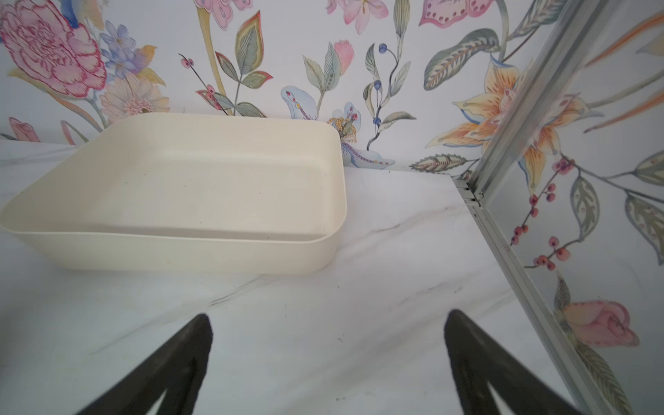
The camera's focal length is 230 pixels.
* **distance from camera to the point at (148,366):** 7.3cm
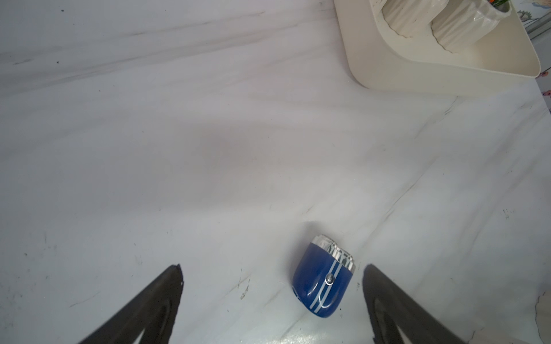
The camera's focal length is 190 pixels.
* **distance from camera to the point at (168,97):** 23.6cm
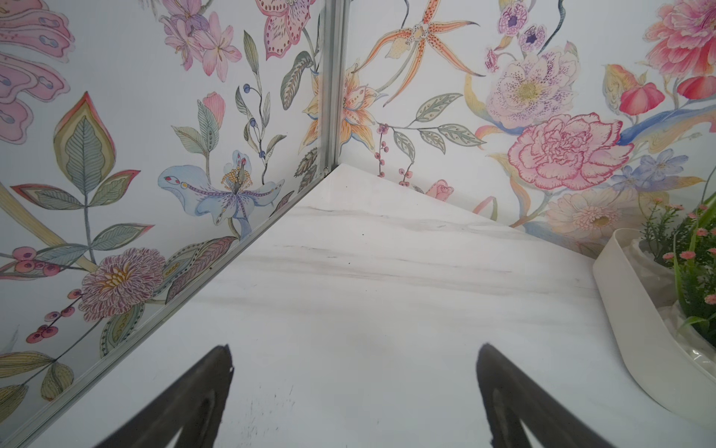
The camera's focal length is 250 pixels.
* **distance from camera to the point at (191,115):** 30.7cm
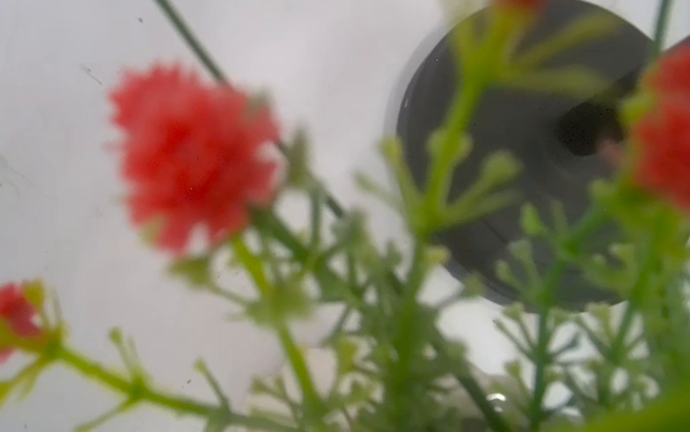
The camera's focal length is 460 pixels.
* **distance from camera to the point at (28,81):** 15.4cm
